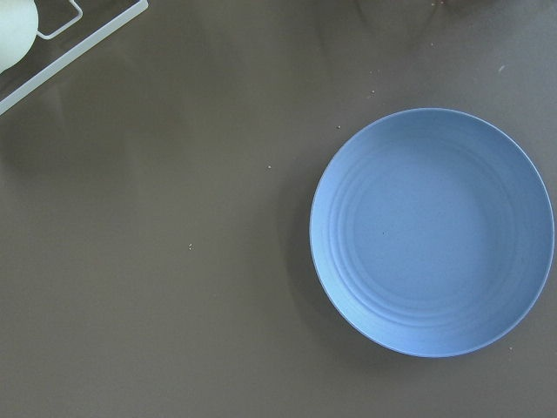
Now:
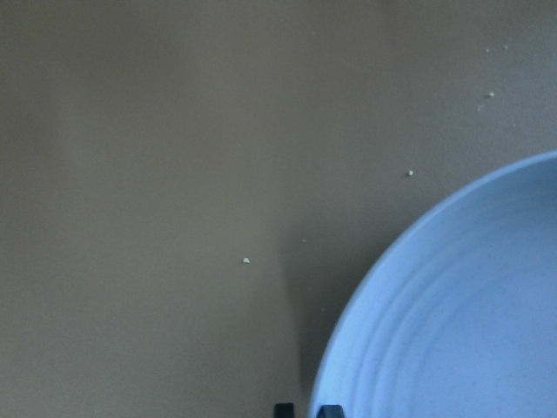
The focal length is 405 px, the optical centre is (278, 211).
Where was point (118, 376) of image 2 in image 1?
[215, 220]
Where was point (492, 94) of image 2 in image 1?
[373, 91]
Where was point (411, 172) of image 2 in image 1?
[339, 126]
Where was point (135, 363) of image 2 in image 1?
[222, 214]
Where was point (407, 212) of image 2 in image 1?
[338, 144]
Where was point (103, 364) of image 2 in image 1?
[208, 215]
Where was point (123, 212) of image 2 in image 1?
[214, 149]
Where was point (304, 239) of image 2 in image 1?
[293, 158]
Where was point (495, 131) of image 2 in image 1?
[376, 107]
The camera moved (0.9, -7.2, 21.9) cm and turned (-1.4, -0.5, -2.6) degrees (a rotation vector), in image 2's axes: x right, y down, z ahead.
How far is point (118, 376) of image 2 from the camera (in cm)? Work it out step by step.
Same point in image 1: (215, 220)
Lens distortion: small
Without the rotation = (215, 220) rotated by (1.4, 0.5, 2.6) degrees = (219, 207)
Parallax in y = 207 − 376 = -169 px
Pixels from centre = 207 − 211 = -4 px
Depth = (focal length × move down − pixels from centre × move ahead) ÷ parallax = (405 × (-7.2) − (-4) × 21.9) ÷ (-169) = (-2916 − (-87.6)) ÷ (-169) = -2828.4 ÷ (-169) = 16.7 cm
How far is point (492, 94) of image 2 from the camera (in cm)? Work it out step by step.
Same point in image 1: (373, 91)
Lens distortion: small
Without the rotation = (373, 91) rotated by (1.4, 0.5, 2.6) degrees = (383, 84)
Parallax in x = 383 − 492 = -109 px
Pixels from centre = 383 − 278 = 105 px
Depth = (focal length × move right − pixels from centre × move ahead) ÷ parallax = (405 × 0.9 − 105 × 21.9) ÷ (-109) = (364.5 − 2299.5) ÷ (-109) = -1935 ÷ (-109) = 17.8 cm
